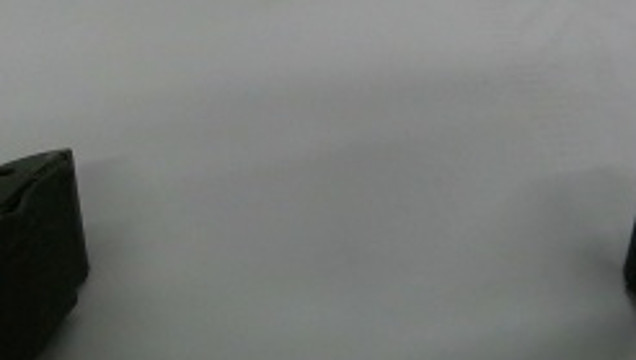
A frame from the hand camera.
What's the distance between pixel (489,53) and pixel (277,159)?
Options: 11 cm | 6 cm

6 cm

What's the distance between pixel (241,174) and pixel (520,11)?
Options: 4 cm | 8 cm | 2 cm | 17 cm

8 cm

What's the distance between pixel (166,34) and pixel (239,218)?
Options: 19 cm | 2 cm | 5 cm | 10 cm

5 cm

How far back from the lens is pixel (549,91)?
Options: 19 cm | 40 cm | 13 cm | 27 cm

13 cm

